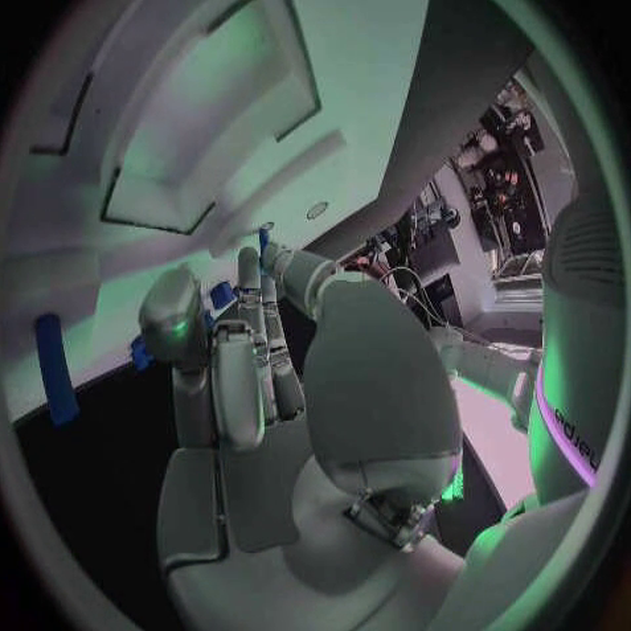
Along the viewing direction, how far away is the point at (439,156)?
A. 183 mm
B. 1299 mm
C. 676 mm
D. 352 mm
A. 183 mm

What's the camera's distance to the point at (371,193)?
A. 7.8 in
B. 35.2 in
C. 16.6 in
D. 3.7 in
A. 7.8 in

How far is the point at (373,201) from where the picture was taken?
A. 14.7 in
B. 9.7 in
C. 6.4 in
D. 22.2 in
B. 9.7 in

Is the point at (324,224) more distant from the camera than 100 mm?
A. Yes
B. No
A. Yes

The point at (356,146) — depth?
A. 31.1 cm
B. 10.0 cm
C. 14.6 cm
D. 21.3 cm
B. 10.0 cm

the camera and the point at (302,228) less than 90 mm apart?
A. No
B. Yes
A. No

